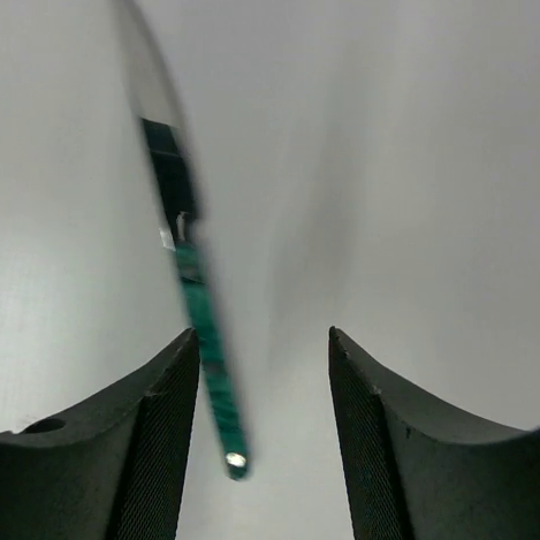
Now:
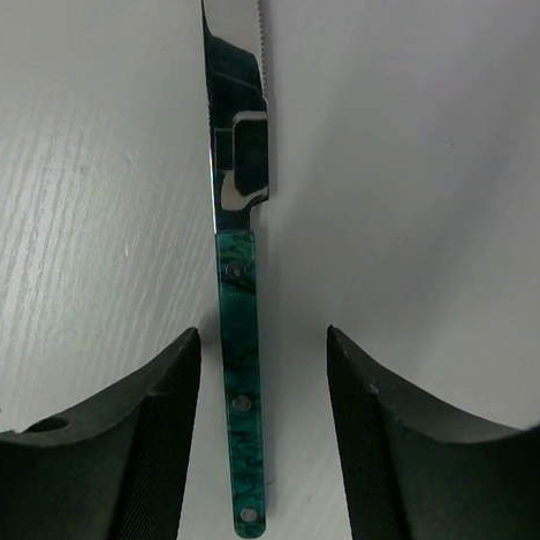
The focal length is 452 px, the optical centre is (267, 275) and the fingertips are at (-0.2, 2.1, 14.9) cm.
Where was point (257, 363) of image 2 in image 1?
[217, 333]
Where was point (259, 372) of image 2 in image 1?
[222, 343]
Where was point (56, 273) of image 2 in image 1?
[44, 296]
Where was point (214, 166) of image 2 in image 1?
[164, 201]
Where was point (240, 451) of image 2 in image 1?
[219, 408]
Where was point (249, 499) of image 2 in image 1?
[232, 444]
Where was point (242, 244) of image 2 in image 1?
[188, 251]
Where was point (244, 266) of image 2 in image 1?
[195, 268]
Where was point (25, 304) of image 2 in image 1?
[20, 324]
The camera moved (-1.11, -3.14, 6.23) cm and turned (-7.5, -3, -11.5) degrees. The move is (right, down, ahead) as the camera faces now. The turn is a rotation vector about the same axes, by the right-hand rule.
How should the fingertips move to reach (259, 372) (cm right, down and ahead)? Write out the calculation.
Same point in image 1: (222, 343)
Lens distortion: small
Corrected for the turn = (222, 343) rotated by (7.5, 3, 11.5) degrees = (239, 276)
Parallax in y = 276 − 372 = -96 px
Pixels from centre = 276 − 275 = 1 px
Depth = (focal length × move down − pixels from centre × move ahead) ÷ parallax = (452 × (-3.14) − 1 × 6.23) ÷ (-96) = (-1419.28 − 6.23) ÷ (-96) = -1425.51 ÷ (-96) = 14.8 cm
Right of the camera = (x − centre x) × depth ÷ focal length = (259 − 267) × 14.8 ÷ 452 = -0.3 cm
Down from the camera = (y − centre y) × depth ÷ focal length = (372 − 275) × 14.8 ÷ 452 = 3.2 cm
From the fingertips = (right, down, depth) − fingertips = (-0.3, 3.2, 14.8) − (-0.2, 2.1, 14.9) = (-0.1, 1.1, -0.1) cm
Would the fingertips close on that exact spot? yes
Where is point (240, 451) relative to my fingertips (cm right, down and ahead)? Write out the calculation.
Same point in image 1: (219, 408)
Lens distortion: small
Corrected for the turn = (219, 408) rotated by (7.5, 3, 11.5) degrees = (225, 336)
Parallax in y = 336 − 451 = -115 px
Pixels from centre = 336 − 275 = 61 px
Depth = (focal length × move down − pixels from centre × move ahead) ÷ parallax = (452 × (-3.14) − 61 × 6.23) ÷ (-115) = (-1419.28 − 380.03) ÷ (-115) = -1799.31 ÷ (-115) = 15.6 cm
Right of the camera = (x − centre x) × depth ÷ focal length = (240 − 267) × 15.6 ÷ 452 = -0.9 cm
Down from the camera = (y − centre y) × depth ÷ focal length = (451 − 275) × 15.6 ÷ 452 = 6.1 cm
From the fingertips = (right, down, depth) − fingertips = (-0.9, 6.1, 15.6) − (-0.2, 2.1, 14.9) = (-0.7, 4.0, 0.7) cm
Would the fingertips close on that exact spot? no
